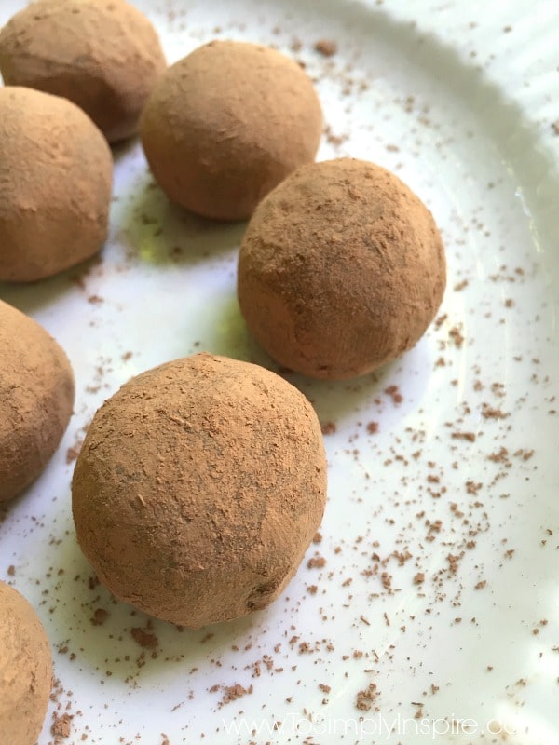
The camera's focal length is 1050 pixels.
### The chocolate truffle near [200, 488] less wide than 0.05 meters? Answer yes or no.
yes

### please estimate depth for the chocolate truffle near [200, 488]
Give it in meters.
0.111 meters

